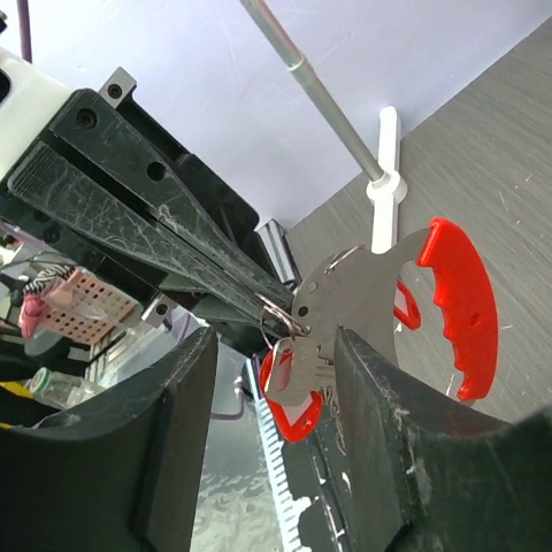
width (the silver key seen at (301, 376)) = 21 mm
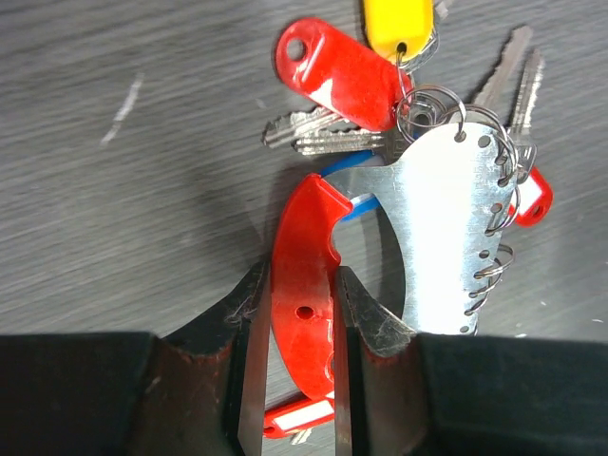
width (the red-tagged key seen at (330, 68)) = 21 mm
